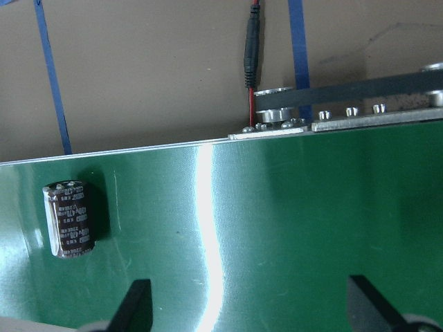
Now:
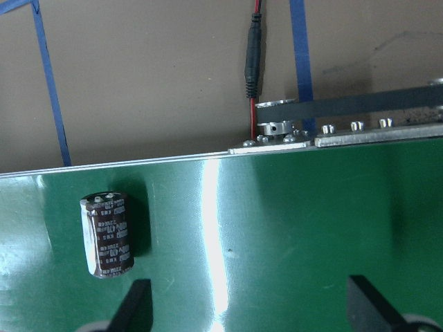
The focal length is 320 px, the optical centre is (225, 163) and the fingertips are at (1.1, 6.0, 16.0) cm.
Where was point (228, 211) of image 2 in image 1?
[226, 196]
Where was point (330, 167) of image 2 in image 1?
[326, 151]
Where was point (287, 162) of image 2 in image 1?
[285, 146]
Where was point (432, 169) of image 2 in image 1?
[423, 152]
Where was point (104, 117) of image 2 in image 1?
[105, 107]
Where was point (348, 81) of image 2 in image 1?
[343, 71]
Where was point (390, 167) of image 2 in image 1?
[382, 150]
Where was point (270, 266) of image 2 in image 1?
[268, 255]
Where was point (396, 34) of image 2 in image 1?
[389, 26]
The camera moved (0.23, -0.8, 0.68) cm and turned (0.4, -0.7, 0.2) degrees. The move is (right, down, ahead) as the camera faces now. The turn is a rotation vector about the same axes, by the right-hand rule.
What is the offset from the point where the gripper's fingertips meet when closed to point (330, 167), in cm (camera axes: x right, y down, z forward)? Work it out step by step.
Match in image 1: (326, 151)
Lens distortion: small
With the camera's turn undone = (326, 151) rotated by (-0.4, 0.7, -0.2) degrees = (330, 153)
Shift in y = 153 − 167 = -14 px
Pixels from centre = 153 − 163 = -10 px
Depth = (focal length × move down − pixels from centre × move ahead) / shift = (320 × (-0.8) − (-10) × 0.68) / (-14) = (-256 − (-6.8)) / (-14) = -249.2 / (-14) = 17.8 cm
Right of the camera = (x − centre x) × depth / focal length = (330 − 225) × 17.8 / 320 = 5.8 cm
Down from the camera = (y − centre y) × depth / focal length = (167 − 163) × 17.8 / 320 = 0.2 cm
From the fingertips = (right, down, depth) − fingertips = (5.8, 0.2, 17.8) − (1.1, 6.0, 16.0) = (4.7, -5.8, 1.8) cm
Between the fingers? no
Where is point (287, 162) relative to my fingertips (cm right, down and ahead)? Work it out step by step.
Match in image 1: (285, 146)
Lens distortion: small
With the camera's turn undone = (285, 146) rotated by (-0.4, 0.7, -0.2) degrees = (289, 148)
Shift in y = 148 − 162 = -14 px
Pixels from centre = 148 − 163 = -15 px
Depth = (focal length × move down − pixels from centre × move ahead) / shift = (320 × (-0.8) − (-15) × 0.68) / (-14) = (-256 − (-10.2)) / (-14) = -245.8 / (-14) = 17.6 cm
Right of the camera = (x − centre x) × depth / focal length = (287 − 225) × 17.6 / 320 = 3.4 cm
Down from the camera = (y − centre y) × depth / focal length = (162 − 163) × 17.6 / 320 = -0.1 cm
From the fingertips = (right, down, depth) − fingertips = (3.4, -0.1, 17.6) − (1.1, 6.0, 16.0) = (2.3, -6.1, 1.6) cm
Between the fingers? no
